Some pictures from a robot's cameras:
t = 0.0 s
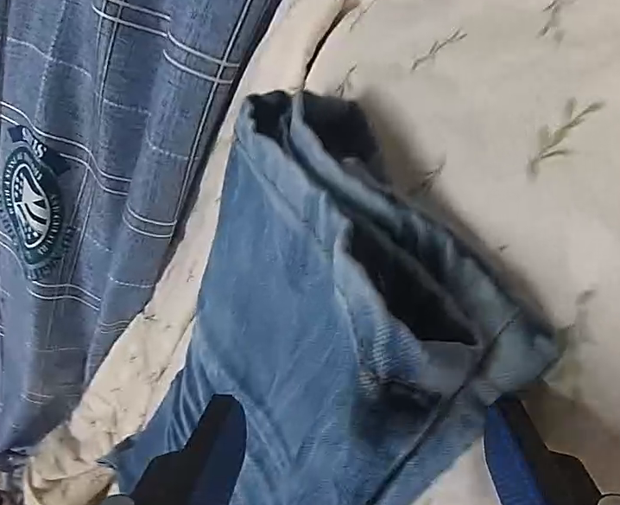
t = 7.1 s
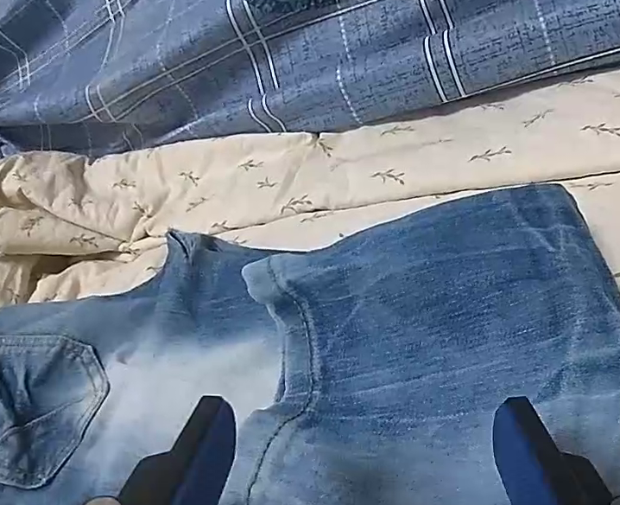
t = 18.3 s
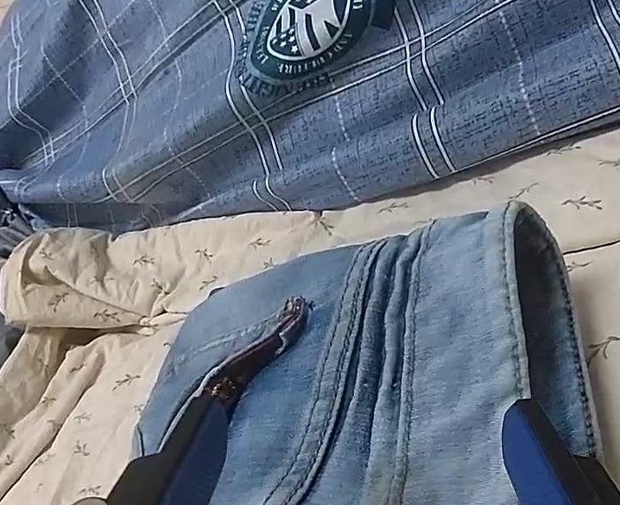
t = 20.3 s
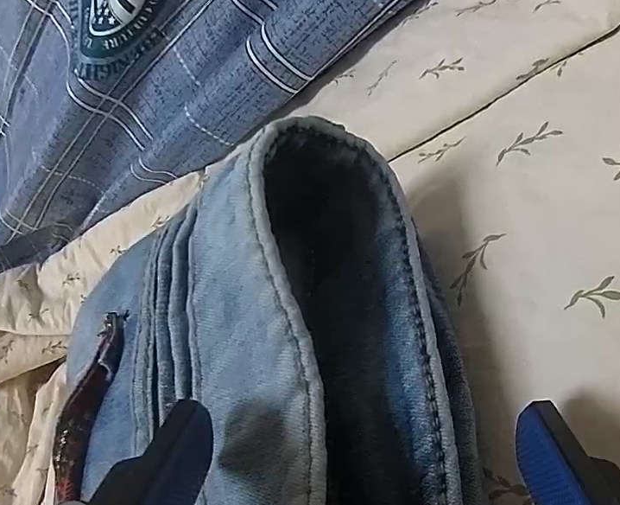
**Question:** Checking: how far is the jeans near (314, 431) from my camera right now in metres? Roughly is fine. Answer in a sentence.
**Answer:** I'd say 0.11 m.

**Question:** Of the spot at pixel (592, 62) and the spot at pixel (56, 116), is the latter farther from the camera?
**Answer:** Yes

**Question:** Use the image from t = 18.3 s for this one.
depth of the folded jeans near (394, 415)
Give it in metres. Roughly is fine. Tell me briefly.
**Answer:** Maybe 0.17 m.

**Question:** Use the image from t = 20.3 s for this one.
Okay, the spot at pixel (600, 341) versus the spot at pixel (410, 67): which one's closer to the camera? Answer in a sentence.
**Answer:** The spot at pixel (600, 341) sits closer.

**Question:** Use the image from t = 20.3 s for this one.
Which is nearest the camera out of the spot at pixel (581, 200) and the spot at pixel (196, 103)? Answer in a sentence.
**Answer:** It's the spot at pixel (581, 200).

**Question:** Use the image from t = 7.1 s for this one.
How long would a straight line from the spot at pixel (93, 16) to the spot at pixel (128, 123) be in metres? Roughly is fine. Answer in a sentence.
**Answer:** It's about 0.15 m.

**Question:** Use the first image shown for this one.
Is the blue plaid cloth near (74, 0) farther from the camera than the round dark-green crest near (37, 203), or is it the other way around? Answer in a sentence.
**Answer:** I think the round dark-green crest.

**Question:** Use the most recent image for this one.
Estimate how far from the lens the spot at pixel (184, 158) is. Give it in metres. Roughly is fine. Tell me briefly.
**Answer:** Roughly 0.41 m from the viewpoint.

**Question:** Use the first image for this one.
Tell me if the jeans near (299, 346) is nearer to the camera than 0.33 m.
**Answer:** Yes

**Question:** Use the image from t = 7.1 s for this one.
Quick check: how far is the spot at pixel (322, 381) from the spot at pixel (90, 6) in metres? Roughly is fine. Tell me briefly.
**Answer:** Around 0.51 m.

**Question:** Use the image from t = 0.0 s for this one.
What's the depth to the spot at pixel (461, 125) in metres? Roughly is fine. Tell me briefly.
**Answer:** Somewhere near 0.16 m.

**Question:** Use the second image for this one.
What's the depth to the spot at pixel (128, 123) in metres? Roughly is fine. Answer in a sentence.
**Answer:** The spot at pixel (128, 123) sits about 0.48 m away.

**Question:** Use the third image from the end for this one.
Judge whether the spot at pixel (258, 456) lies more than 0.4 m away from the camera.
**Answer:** No

